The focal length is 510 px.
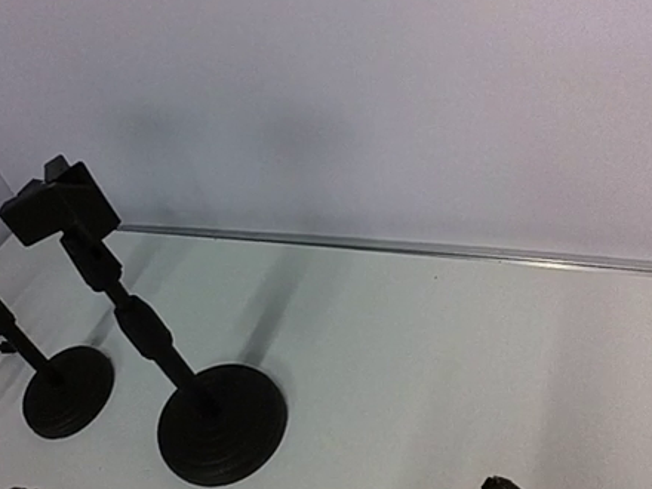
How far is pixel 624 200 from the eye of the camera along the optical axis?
1.271 feet

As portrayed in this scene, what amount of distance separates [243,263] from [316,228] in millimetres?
88

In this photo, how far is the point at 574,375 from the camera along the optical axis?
343 millimetres

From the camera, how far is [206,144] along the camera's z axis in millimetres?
539

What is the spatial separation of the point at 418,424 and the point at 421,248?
0.200 meters

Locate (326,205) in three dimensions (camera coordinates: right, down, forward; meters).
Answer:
(0.001, -0.041, 0.534)

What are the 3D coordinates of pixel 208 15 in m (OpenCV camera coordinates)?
(-0.101, -0.208, 0.421)

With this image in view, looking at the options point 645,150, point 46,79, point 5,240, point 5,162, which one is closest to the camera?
point 645,150

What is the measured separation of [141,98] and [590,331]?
0.498 meters

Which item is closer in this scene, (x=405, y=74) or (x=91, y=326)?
(x=405, y=74)

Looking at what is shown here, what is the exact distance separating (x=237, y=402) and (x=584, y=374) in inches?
10.58

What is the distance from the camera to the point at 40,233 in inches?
9.44

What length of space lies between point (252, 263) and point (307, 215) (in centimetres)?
7.8

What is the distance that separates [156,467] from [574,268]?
1.295 ft

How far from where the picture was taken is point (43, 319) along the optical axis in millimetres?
570

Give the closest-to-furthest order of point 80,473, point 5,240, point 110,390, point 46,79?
point 80,473 < point 110,390 < point 46,79 < point 5,240

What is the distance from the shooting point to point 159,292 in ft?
1.795

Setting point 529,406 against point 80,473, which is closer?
point 529,406

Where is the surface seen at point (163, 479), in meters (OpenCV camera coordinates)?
(-0.126, 0.189, 0.363)

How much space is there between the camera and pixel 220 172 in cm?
56.1

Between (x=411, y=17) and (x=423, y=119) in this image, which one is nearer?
(x=411, y=17)

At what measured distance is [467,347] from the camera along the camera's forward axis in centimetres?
39.0

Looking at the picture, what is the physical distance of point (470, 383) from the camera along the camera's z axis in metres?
0.366
